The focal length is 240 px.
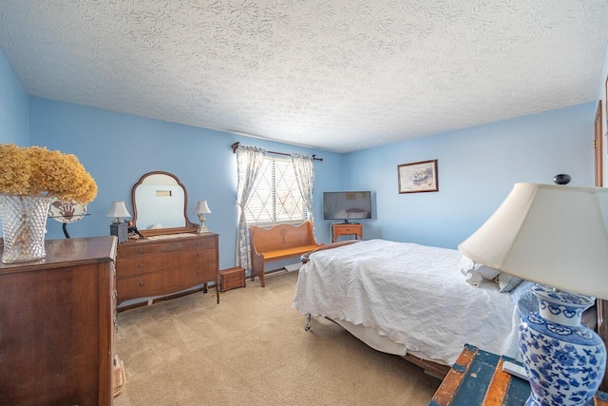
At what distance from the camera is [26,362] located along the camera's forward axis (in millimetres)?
882

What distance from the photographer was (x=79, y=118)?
2.81m

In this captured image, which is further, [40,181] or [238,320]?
[238,320]

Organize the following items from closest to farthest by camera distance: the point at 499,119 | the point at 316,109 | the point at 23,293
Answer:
the point at 23,293, the point at 316,109, the point at 499,119

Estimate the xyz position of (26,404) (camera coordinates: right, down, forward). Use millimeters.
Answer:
(-1017, 737, 884)

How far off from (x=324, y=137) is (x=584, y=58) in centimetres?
303

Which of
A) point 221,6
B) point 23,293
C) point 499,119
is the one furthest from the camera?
point 499,119

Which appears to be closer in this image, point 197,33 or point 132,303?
point 197,33

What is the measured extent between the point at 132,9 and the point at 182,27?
0.26m

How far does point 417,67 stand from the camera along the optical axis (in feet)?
6.78

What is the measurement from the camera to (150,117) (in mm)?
3242

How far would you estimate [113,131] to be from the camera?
301cm

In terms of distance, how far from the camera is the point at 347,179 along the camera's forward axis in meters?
5.76

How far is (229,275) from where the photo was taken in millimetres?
3613

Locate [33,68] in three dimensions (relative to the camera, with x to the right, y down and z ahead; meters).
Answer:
(-2.27, -1.13, 2.03)

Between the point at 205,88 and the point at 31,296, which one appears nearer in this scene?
the point at 31,296

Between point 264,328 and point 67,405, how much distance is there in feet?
5.78

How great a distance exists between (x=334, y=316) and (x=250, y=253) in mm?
2191

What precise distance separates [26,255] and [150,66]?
1692 mm

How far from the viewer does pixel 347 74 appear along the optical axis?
215 centimetres

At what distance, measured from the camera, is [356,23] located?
5.02 ft

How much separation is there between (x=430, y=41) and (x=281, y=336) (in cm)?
279

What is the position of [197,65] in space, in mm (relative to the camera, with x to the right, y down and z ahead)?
(-877, -1130, 1982)
